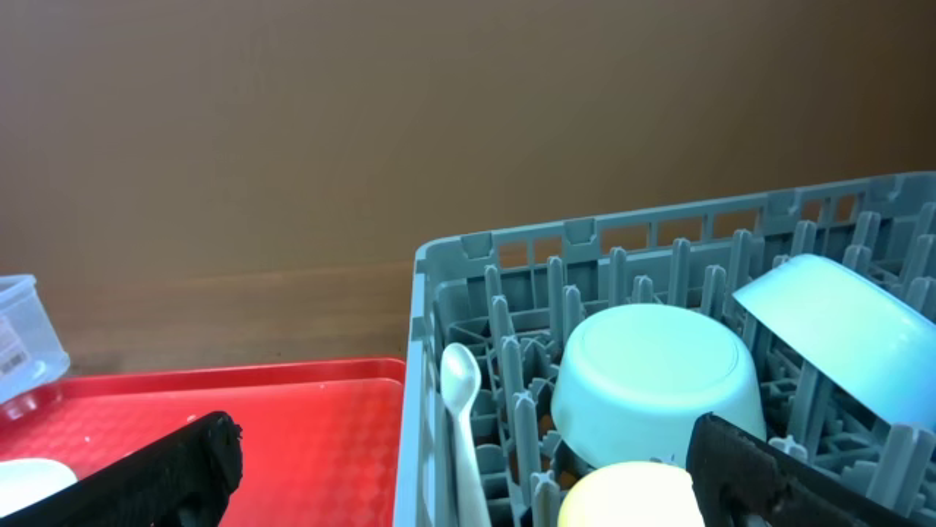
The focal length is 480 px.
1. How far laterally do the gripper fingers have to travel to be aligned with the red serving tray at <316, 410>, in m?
0.124 left
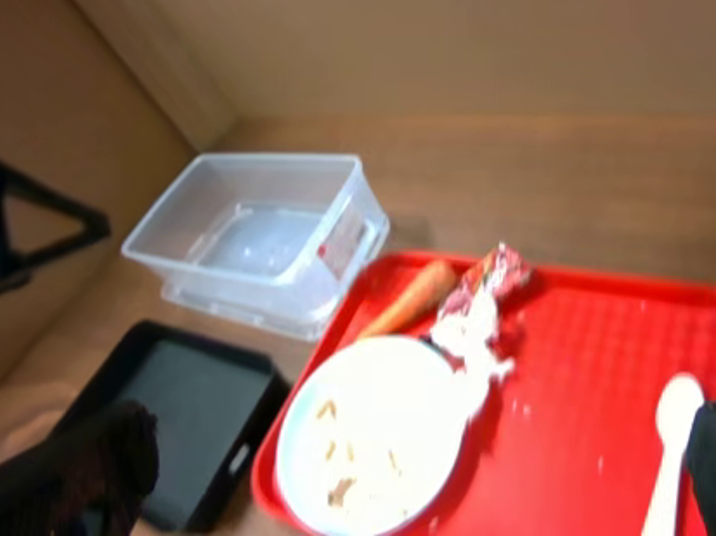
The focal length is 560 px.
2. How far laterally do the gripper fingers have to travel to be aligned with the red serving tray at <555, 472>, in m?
0.104 right
